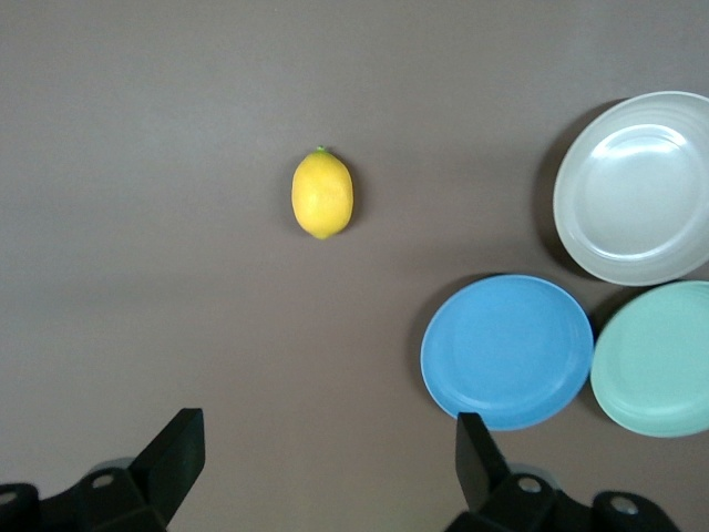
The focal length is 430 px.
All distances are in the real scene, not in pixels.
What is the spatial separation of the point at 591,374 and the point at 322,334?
31.9 centimetres

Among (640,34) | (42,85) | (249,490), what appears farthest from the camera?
(249,490)

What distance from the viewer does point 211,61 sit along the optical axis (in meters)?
0.444

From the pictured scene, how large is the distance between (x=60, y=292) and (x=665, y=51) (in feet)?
2.369

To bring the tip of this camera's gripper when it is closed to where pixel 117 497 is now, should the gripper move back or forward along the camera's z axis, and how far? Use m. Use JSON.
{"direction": "back", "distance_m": 0.067}

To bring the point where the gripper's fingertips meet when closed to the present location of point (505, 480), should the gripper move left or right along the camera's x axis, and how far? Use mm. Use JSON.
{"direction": "right", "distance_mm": 48}

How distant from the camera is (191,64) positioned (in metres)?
0.446

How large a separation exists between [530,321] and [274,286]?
0.304 m

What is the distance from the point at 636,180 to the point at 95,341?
2.169 feet

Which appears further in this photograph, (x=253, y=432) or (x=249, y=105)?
(x=253, y=432)

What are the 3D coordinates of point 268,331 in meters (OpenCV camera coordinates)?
(-0.110, 0.075, 0.527)

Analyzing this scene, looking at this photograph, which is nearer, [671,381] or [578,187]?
[578,187]

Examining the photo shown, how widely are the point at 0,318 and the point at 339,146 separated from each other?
1.566 feet

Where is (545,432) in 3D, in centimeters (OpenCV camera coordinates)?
(24.2, 20.9, 55.0)

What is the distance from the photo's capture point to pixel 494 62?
43.4cm

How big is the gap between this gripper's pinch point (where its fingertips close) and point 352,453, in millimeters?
446

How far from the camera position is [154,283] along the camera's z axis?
515 mm

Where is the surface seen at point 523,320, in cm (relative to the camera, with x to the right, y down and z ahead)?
(19.4, 5.9, 50.2)

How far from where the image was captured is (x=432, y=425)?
21.82 inches

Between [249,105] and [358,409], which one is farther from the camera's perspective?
[358,409]

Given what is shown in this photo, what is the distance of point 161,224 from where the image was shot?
0.494 m

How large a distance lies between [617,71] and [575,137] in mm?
73

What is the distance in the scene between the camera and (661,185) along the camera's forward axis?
0.453m

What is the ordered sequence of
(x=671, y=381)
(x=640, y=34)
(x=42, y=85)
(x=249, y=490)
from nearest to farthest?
(x=640, y=34)
(x=42, y=85)
(x=671, y=381)
(x=249, y=490)

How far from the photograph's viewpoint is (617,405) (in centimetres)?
52.0

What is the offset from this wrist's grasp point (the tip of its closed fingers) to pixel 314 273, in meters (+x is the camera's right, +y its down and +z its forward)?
(-0.041, -0.059, 0.339)

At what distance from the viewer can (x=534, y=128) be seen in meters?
0.450
